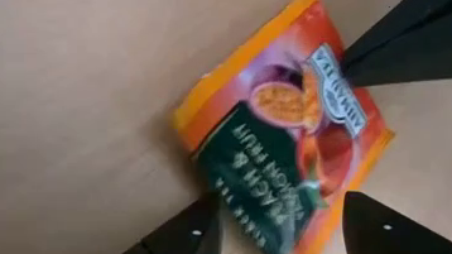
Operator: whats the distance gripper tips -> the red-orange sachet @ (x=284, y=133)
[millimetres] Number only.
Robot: 23
